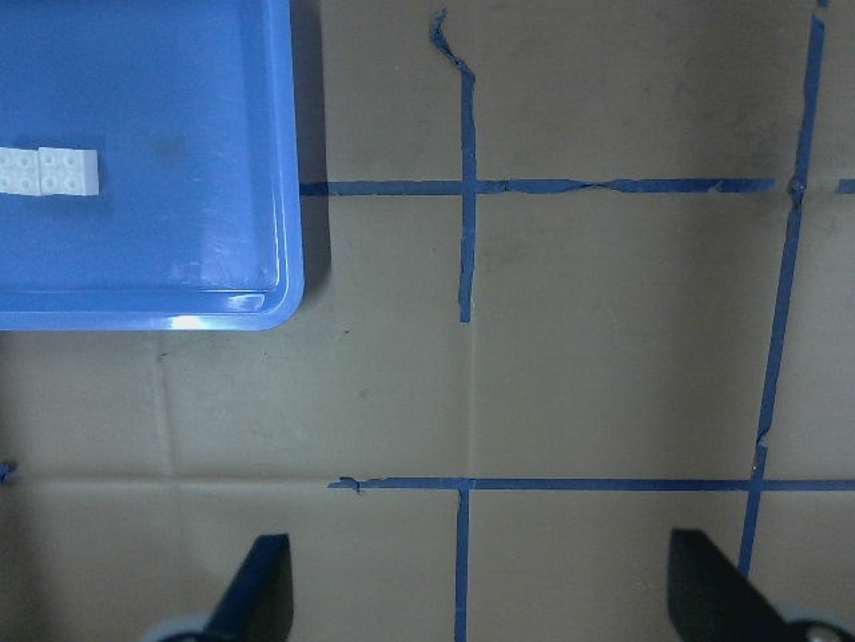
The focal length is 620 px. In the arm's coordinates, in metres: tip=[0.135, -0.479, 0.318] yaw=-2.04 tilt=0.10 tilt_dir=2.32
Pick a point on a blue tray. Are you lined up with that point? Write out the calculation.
Blue tray: pixel (177, 87)
Spot straight below the gripper: (462, 316)
Offset right in the image ≈ -0.202 m
Offset up in the image ≈ 0.171 m
Image right, in the arm's axes = (cos(yaw), sin(yaw)) = (cos(-2.04), sin(-2.04)) = (-0.452, -0.892)
Image up, in the arm's axes = (-sin(yaw), cos(yaw)) = (0.892, -0.452)
Move = offset right × image right + offset up × image up = -0.202 × (-0.452, -0.892) + 0.171 × (0.892, -0.452) = (0.244, 0.103) m
Goal = tip + move = (0.135, -0.479) + (0.244, 0.103) = (0.379, -0.376) m
Distance to move = √(0.244² + 0.103²) = 0.265 m
Lined up (within 0.02 m)? 0.265 ≥ 0.02, so no
